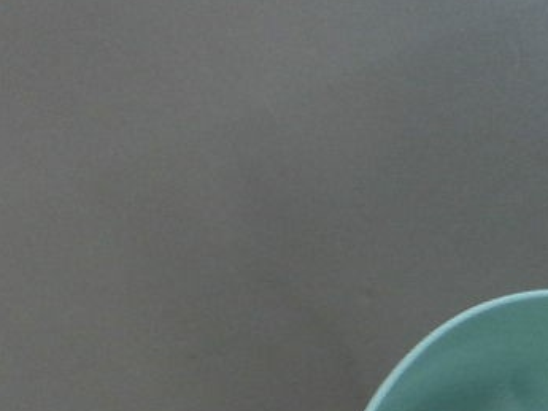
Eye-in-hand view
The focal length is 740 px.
The distance from the camera to the surface at 227,53 is twenty-seven centimetres.
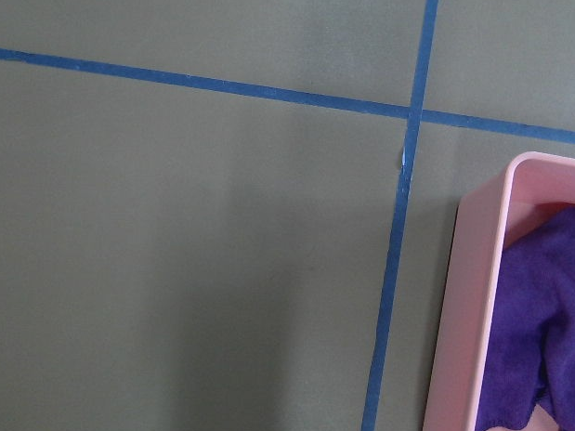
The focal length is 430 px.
The distance from the camera to the surface at 244,306 is thirty-five centimetres.
